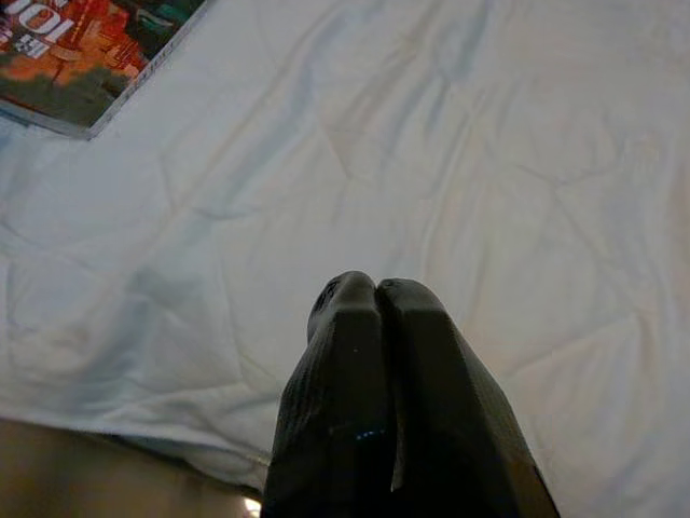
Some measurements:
Input: The spot at pixel (563, 280) or the spot at pixel (499, 42), which one's closer?
Output: spot at pixel (563, 280)
Input: The spot at pixel (564, 68): how much farther than the spot at pixel (236, 441) in m? Just the number.
Output: 0.092
Input: Depth estimate for the spot at pixel (590, 256), please. Answer in m. Just the number.
Output: 0.266
Input: Need depth of the spot at pixel (30, 413) from the camera. Answer in m. Just the number.
Output: 0.245
Input: I need the actual distance from the spot at pixel (361, 200) to the spot at pixel (499, 42), not the on-screen one. Answer in m. Just the number.
Output: 0.210
Input: Checking: how far is the spot at pixel (361, 200) from my camera right now in m? Just the number.
Output: 0.270
Input: Now find how far the spot at pixel (563, 280) is from the spot at pixel (564, 68). Answer in m. Just the number.
Output: 0.201
Input: Please compute the straight-line distance between the spot at pixel (590, 256) and the spot at pixel (236, 441). Answer in m. Just the number.
Output: 0.245
